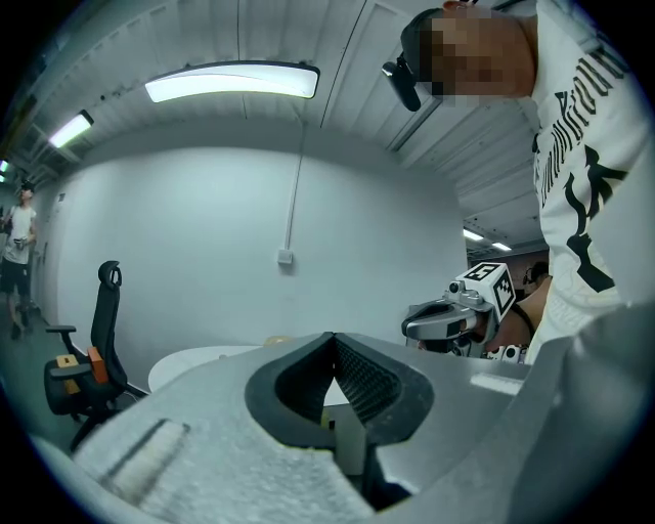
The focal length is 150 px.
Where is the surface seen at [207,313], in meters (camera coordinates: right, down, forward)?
(-0.783, 0.345, 0.816)

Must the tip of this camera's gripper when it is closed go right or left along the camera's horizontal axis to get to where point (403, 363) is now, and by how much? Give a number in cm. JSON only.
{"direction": "right", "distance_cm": 2.6}

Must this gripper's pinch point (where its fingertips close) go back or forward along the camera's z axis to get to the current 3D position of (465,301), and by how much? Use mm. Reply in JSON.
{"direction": "forward", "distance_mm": 82}

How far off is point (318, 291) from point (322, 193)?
72.1 centimetres

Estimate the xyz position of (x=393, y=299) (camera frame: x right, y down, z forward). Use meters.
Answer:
(0.517, 0.314, 1.165)

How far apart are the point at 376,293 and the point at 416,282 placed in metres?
0.426

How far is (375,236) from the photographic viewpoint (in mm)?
1188

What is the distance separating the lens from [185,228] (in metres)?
0.839

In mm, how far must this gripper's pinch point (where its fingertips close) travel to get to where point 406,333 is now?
142

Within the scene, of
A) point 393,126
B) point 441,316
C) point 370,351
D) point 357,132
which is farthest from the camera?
point 357,132

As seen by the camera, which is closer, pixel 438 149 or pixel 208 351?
pixel 208 351

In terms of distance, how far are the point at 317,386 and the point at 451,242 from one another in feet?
6.474

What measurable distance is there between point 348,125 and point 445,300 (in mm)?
1630

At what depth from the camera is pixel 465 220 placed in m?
2.552

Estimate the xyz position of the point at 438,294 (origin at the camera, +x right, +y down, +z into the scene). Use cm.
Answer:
(107.2, 33.4, 131.2)

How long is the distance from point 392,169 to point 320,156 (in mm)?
728

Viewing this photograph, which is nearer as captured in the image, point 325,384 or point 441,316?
point 325,384

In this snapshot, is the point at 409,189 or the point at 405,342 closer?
the point at 405,342

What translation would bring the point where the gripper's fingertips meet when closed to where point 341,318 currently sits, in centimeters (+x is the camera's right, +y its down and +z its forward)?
(7.8, 35.7, 92.7)

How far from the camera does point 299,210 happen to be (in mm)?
1058

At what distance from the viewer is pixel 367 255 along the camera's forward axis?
115.0cm

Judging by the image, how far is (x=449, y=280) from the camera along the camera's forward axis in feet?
4.518

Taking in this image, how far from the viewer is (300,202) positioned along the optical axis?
106.8cm

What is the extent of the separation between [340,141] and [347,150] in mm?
124

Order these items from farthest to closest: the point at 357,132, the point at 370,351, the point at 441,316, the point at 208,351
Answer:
1. the point at 357,132
2. the point at 208,351
3. the point at 441,316
4. the point at 370,351

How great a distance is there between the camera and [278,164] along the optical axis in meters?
1.062

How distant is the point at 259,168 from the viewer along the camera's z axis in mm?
1020
